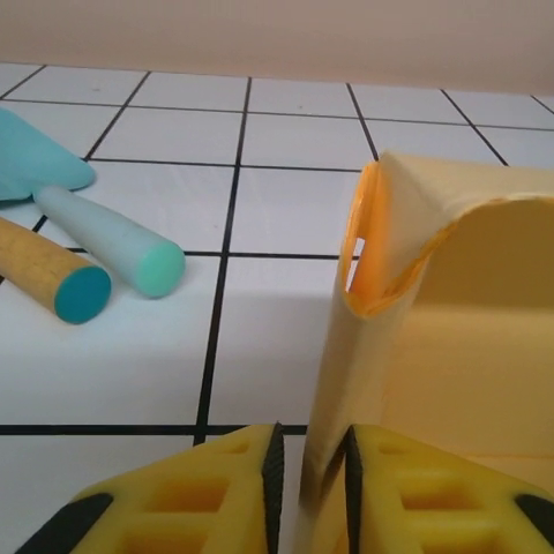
Which way should a virtual pan shift the view, right or left, so that the yellow wooden handle drifts toward the centre?
left
If the two vertical halves of the frame changed places, would the yellow wooden handle be found to the left of the centre line?
no
